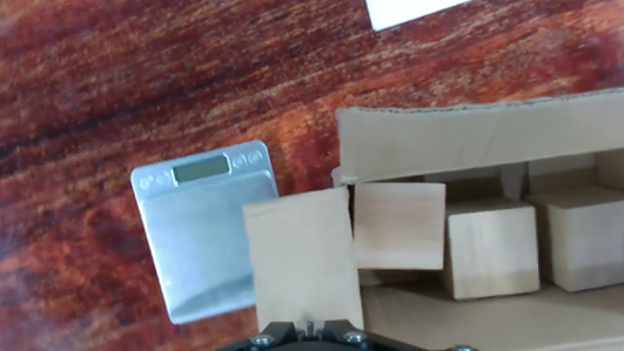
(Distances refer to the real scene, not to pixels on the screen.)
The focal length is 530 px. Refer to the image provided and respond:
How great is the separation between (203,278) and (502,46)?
29.3 centimetres

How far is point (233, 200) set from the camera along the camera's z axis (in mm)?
407

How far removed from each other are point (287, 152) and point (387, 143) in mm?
182

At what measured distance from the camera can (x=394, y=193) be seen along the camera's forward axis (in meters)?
0.352

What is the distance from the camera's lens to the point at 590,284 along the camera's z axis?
1.183ft

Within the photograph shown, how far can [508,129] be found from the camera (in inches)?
9.49

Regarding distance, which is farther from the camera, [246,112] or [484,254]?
[246,112]

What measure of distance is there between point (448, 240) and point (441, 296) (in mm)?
45

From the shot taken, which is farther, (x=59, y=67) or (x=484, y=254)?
(x=59, y=67)

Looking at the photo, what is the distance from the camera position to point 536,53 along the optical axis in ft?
1.362

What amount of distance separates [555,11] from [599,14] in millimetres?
35

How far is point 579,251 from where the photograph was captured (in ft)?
1.179

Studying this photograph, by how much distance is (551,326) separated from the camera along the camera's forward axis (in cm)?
31.8

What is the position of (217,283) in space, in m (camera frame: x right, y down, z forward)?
(-0.074, 0.085, 0.413)

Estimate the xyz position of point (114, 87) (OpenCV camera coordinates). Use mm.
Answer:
(-151, -67, 411)

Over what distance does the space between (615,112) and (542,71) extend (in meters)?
0.187

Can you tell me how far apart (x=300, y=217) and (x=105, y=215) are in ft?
0.744

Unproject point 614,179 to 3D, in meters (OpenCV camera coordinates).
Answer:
(0.225, 0.003, 0.398)

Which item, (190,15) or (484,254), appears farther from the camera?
(190,15)

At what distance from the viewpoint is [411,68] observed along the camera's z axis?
1.359ft

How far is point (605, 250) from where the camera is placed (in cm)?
36.0
